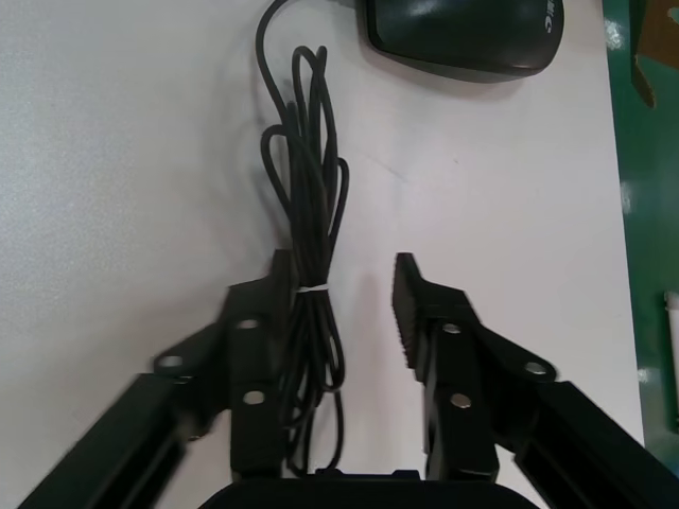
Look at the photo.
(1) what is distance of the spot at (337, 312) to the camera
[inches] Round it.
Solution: 8 inches
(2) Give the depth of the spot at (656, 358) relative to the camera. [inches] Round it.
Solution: 60 inches
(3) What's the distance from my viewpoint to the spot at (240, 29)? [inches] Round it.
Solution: 8 inches
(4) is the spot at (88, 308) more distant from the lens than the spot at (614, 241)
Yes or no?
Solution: No
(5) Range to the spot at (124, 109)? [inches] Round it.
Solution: 7 inches
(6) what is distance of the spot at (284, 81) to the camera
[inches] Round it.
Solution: 8 inches
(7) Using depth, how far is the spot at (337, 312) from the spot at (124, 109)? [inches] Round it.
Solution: 5 inches
